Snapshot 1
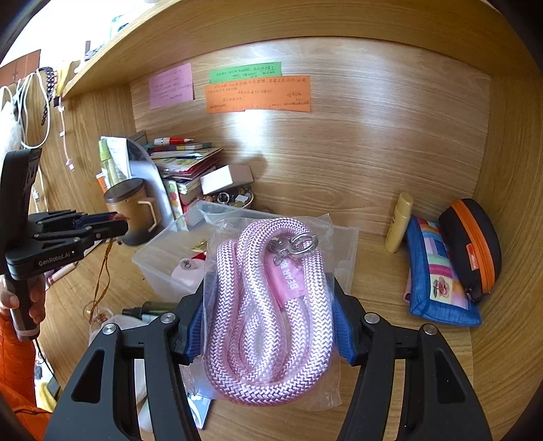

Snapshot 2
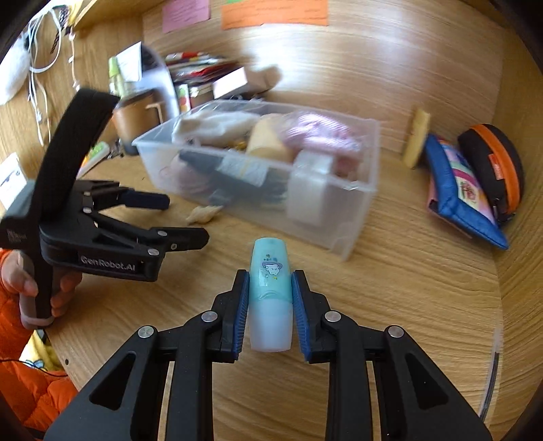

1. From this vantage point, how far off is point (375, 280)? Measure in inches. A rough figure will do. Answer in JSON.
{"answer_in": 6}
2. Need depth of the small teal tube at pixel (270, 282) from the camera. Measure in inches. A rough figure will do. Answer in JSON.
{"answer_in": 5}
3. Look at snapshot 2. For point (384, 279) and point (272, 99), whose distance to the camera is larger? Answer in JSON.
{"answer": "point (272, 99)"}
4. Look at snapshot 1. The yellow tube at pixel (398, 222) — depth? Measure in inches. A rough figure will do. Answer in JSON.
{"answer_in": 11}
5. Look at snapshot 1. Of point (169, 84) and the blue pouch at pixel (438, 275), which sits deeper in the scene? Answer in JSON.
{"answer": "point (169, 84)"}
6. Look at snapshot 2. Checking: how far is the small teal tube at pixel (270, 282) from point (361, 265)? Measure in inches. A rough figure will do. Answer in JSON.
{"answer_in": 4}
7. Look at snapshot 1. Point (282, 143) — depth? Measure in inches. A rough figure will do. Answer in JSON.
{"answer_in": 14}
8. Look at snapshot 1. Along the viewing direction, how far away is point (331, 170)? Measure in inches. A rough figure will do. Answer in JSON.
{"answer_in": 14}
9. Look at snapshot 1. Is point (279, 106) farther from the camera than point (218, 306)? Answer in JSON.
{"answer": true}
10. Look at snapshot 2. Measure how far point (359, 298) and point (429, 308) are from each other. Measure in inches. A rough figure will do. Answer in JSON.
{"answer_in": 3}
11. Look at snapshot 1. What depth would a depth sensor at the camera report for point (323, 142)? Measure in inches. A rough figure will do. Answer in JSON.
{"answer_in": 13}
